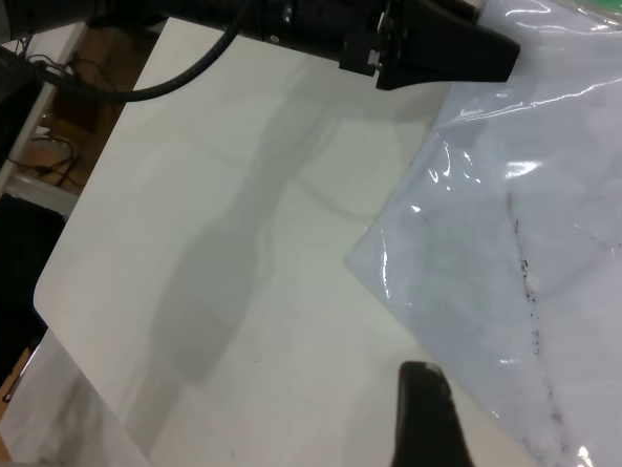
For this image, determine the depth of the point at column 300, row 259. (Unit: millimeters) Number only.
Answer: 439
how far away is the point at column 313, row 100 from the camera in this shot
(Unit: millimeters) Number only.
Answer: 478
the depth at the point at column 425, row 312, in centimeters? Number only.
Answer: 36.3
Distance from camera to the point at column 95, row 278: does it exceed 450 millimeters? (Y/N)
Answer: Y
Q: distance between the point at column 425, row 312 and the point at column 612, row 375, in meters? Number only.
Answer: 0.102
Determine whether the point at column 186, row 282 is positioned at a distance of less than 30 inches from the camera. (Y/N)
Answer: Y
